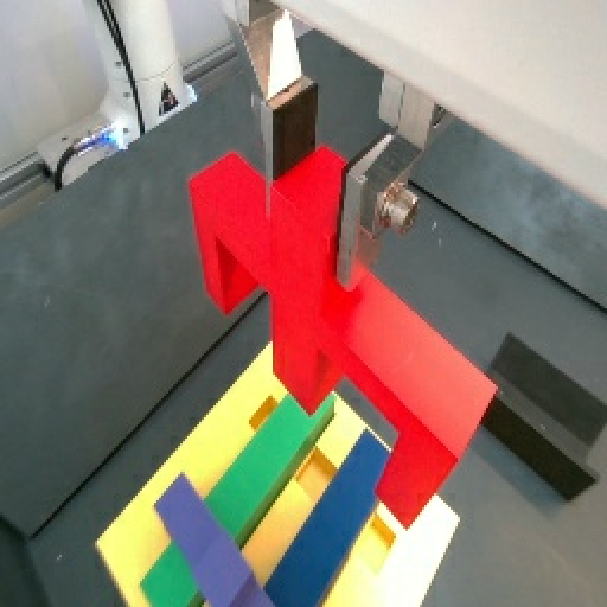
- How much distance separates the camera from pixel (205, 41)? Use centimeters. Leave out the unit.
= 92.2
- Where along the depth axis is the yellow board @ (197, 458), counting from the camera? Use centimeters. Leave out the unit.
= 35.8
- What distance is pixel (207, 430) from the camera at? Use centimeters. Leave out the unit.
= 37.2
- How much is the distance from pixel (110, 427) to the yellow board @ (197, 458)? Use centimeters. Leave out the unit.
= 12.3
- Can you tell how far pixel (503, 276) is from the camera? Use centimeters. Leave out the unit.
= 54.2
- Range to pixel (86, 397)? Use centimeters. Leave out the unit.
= 39.6
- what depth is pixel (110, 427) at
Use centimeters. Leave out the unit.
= 40.9
